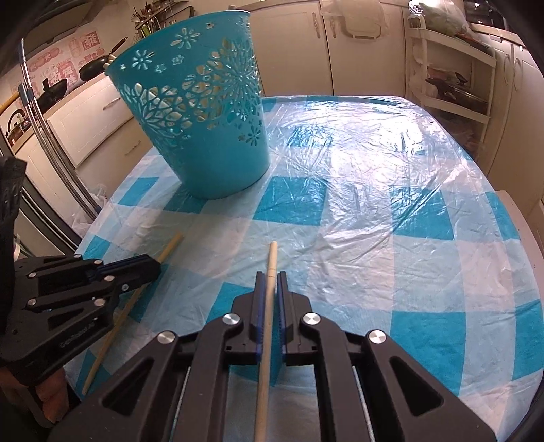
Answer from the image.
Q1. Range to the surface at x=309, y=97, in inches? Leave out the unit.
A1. 12.5

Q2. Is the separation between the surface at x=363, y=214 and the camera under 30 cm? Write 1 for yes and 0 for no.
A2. 1

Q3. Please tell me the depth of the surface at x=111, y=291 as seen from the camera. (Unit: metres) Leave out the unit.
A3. 0.098

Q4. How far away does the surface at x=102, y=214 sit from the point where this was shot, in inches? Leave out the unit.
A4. 9.4

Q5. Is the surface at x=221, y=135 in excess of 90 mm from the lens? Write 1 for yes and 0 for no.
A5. 1

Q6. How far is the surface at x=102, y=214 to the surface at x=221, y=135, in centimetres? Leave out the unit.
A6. 24.2

